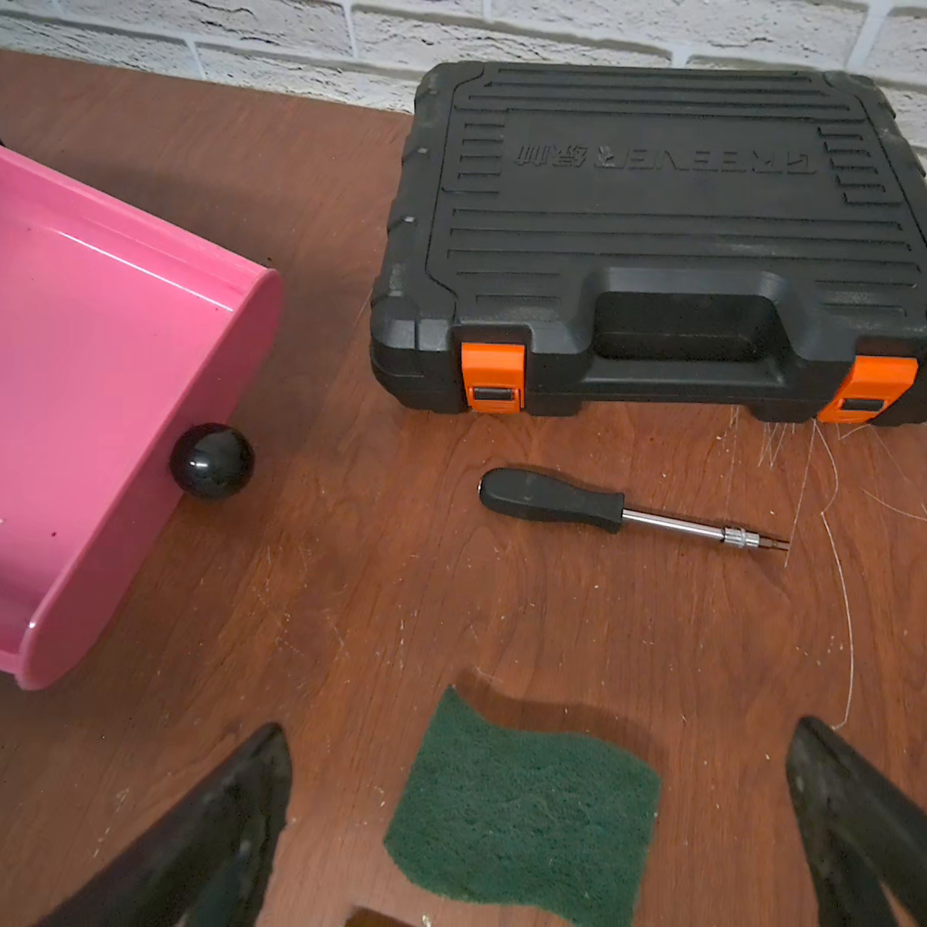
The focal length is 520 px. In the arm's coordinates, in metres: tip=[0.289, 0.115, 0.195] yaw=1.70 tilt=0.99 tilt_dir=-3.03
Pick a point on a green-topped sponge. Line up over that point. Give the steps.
Green-topped sponge: at (524, 819)
Where the gripper would land: (533, 767)
Offset right in the picture ≈ -0.004 m
Offset up in the picture ≈ -0.019 m
Picture right, in the arm's axes = (cos(yaw), sin(yaw)) = (cos(1.70), sin(1.70)) = (-0.129, 0.992)
Picture up, in the arm's axes = (-sin(yaw), cos(yaw)) = (-0.992, -0.129)
Move = offset right × picture right + offset up × picture up = -0.004 × (-0.129, 0.992) + (-0.019) × (-0.992, -0.129) = (0.019, -0.002) m
Goal = tip + move = (0.289, 0.115) + (0.019, -0.002) = (0.308, 0.113) m
Distance to move = √(0.019² + (-0.002)²) = 0.019 m
Already lined up (within 0.02 m)? 0.019 < 0.02, so yes
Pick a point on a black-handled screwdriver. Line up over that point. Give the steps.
Black-handled screwdriver: at (534, 497)
Where the gripper would land: (533, 767)
Offset right in the picture ≈ -0.002 m
Offset up in the picture ≈ 0.129 m
Picture right, in the arm's axes = (cos(yaw), sin(yaw)) = (cos(1.70), sin(1.70)) = (-0.129, 0.992)
Picture up, in the arm's axes = (-sin(yaw), cos(yaw)) = (-0.992, -0.129)
Move = offset right × picture right + offset up × picture up = -0.002 × (-0.129, 0.992) + 0.129 × (-0.992, -0.129) = (-0.128, -0.019) m
Goal = tip + move = (0.289, 0.115) + (-0.128, -0.019) = (0.161, 0.096) m
Distance to move = √((-0.128)² + (-0.019)²) = 0.129 m
Already lined up (within 0.02 m)? 0.129 ≥ 0.02, so no
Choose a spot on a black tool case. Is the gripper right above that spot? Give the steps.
Black tool case: at (688, 229)
Where the gripper would land: (533, 767)
Offset right in the picture ≈ 0.089 m
Offset up in the picture ≈ 0.270 m
Picture right, in the arm's axes = (cos(yaw), sin(yaw)) = (cos(1.70), sin(1.70)) = (-0.129, 0.992)
Picture up, in the arm's axes = (-sin(yaw), cos(yaw)) = (-0.992, -0.129)
Move = offset right × picture right + offset up × picture up = 0.089 × (-0.129, 0.992) + 0.270 × (-0.992, -0.129) = (-0.279, 0.053) m
Goal = tip + move = (0.289, 0.115) + (-0.279, 0.053) = (0.010, 0.168) m
Distance to move = √((-0.279)² + 0.053²) = 0.284 m
Lined up (within 0.02 m)? 0.284 ≥ 0.02, so no
